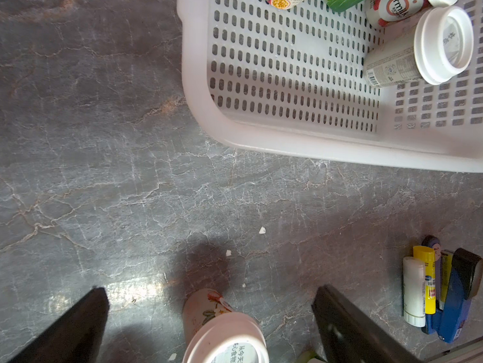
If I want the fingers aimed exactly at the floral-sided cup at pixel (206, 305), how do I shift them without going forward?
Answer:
left by 5 mm, down by 111 mm
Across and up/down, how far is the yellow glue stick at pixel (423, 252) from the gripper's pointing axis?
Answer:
right by 334 mm, down by 169 mm
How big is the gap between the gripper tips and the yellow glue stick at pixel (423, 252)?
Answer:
419 mm
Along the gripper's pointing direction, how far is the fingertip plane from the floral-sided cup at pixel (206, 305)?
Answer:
70 mm
